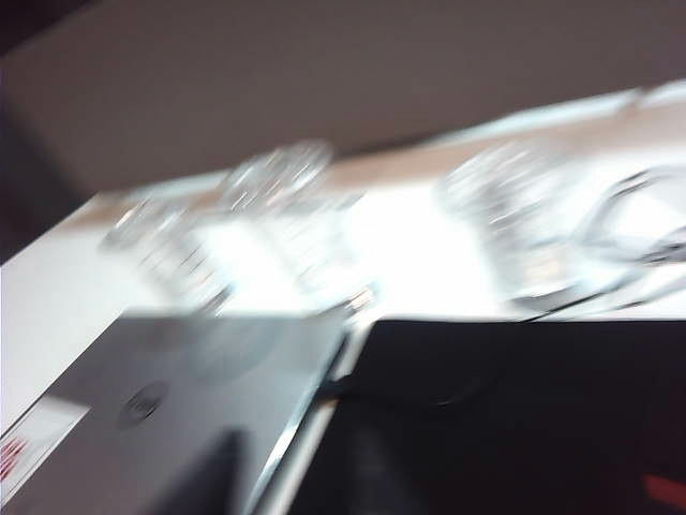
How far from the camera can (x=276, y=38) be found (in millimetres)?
642

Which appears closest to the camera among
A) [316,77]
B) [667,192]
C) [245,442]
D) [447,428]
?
[447,428]

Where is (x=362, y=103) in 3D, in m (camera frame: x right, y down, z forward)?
(0.019, -0.208, 0.665)

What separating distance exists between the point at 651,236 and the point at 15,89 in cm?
110.7

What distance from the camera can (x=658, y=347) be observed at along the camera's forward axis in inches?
11.27

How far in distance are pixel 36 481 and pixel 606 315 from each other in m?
0.46

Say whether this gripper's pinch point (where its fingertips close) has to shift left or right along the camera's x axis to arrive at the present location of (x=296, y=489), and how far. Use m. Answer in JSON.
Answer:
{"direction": "left", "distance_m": 0.024}

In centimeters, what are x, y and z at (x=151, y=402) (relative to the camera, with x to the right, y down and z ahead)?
(-17.0, 12.6, 42.1)

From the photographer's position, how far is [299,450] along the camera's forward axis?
0.33m

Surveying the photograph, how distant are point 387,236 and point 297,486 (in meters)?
0.28

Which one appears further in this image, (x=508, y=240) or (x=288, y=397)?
(x=288, y=397)

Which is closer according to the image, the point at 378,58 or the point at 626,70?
the point at 626,70

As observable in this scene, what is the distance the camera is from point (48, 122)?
99.2cm

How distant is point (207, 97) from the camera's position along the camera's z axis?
766 millimetres

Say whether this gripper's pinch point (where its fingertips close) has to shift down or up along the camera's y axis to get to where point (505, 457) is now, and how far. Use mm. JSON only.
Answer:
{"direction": "down", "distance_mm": 73}

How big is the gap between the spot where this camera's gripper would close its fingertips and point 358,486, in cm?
22.0

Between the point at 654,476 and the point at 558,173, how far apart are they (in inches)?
13.05

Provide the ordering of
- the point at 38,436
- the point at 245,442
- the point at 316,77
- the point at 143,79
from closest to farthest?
the point at 245,442 < the point at 38,436 < the point at 316,77 < the point at 143,79

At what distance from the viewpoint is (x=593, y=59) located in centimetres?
51.5

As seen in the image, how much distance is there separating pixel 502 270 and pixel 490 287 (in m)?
0.07

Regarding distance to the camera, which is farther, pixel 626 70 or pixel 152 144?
pixel 152 144

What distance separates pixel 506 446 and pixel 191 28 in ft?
2.18

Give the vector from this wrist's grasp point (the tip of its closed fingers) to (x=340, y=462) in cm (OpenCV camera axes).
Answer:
(0.3, 9.4, 21.4)

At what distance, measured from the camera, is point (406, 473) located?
0.935 feet

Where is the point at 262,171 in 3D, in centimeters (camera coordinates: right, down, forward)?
(-7.2, -7.0, 40.3)

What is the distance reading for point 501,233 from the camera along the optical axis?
0.30 metres

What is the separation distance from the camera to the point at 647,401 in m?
0.26
